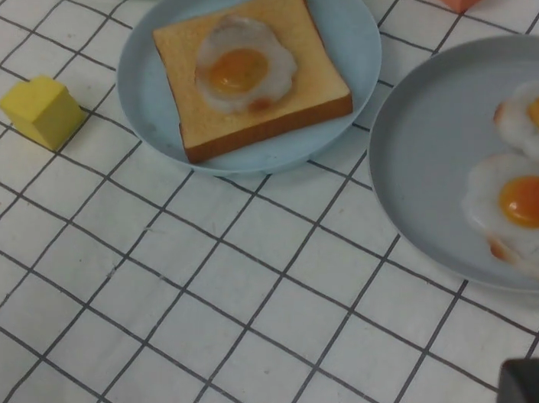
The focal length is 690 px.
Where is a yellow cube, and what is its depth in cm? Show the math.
Pixel: (37, 104)
Edge pixels: (20, 132), (65, 88)
Span in pixels = sqrt((65 - 20)^2 + (132 - 88)^2) = 63 px
Physical span ≈ 4.6 cm
Distance = focal length * physical span / span in pixels = 690 * 4.6 / 63 = 50.4 cm
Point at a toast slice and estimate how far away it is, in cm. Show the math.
Pixel: (218, 133)
Edge pixels: (174, 97), (324, 48)
Span in pixels = sqrt((324 - 174)^2 + (97 - 48)^2) = 158 px
Physical span ≈ 10.9 cm
Distance = focal length * physical span / span in pixels = 690 * 10.9 / 158 = 47.6 cm
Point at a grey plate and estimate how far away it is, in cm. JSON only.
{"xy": [435, 137], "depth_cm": 45.6}
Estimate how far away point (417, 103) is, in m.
0.47
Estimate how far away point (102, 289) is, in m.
0.44
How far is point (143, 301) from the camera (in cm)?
43.3
